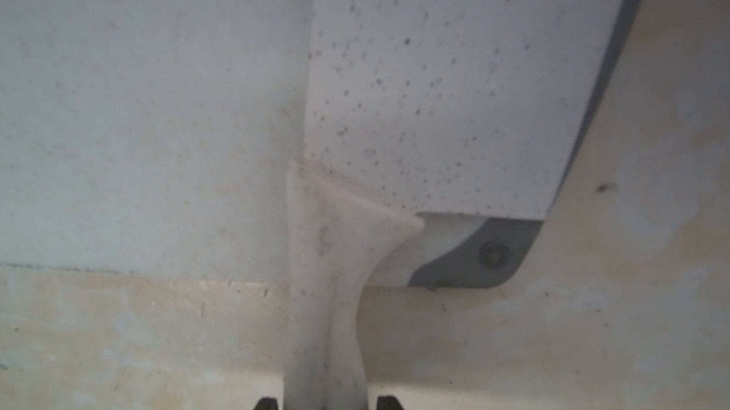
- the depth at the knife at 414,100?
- 2.8 inches
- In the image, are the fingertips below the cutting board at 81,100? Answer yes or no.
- Yes
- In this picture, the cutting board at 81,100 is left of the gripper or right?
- Left
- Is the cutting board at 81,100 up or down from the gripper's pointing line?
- Up
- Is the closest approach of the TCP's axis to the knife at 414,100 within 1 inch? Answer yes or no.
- No
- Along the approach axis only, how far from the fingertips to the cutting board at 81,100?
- 0.7 inches
